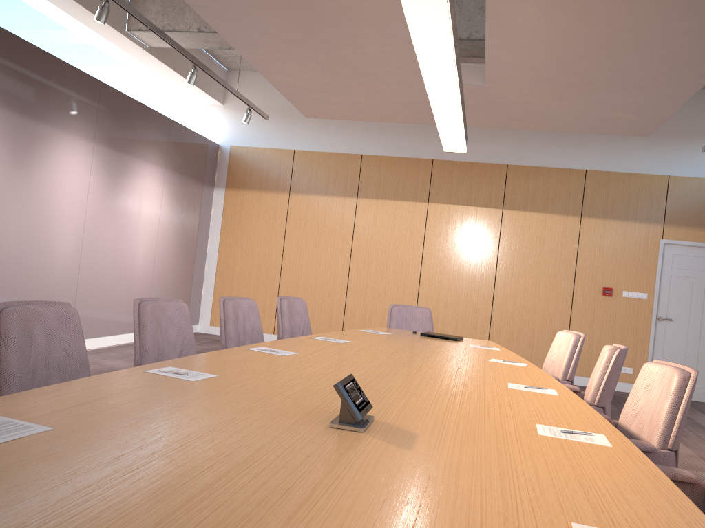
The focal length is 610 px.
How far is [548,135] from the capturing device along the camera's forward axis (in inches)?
346

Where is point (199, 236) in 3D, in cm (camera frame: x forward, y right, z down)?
(950, -238, -43)

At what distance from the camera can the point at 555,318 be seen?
8658 mm

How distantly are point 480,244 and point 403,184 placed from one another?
57.3 inches

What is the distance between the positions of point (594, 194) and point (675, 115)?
150cm

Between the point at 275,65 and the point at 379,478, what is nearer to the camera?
the point at 379,478

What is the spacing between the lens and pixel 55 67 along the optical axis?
6.09 meters

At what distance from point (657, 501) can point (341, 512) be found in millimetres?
817

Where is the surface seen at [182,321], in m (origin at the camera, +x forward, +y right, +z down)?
(3.58, -1.00, 0.34)

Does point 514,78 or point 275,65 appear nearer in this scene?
point 514,78

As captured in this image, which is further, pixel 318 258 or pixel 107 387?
pixel 318 258

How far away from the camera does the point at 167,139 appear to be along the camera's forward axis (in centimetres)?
829

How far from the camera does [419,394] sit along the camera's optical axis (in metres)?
2.53

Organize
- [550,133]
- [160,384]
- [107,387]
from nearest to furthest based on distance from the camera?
[107,387]
[160,384]
[550,133]

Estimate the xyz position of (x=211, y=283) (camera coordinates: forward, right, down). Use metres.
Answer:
(9.79, -2.26, 0.31)

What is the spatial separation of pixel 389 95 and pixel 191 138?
12.4ft

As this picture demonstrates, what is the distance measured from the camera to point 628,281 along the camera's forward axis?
8477mm

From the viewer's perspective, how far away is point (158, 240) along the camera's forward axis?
834cm

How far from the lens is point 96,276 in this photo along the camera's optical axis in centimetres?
709

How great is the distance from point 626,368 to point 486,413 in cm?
702

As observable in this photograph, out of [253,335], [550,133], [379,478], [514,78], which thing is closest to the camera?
[379,478]

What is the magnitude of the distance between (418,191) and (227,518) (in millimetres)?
8260

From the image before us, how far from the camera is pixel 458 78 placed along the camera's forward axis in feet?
11.8
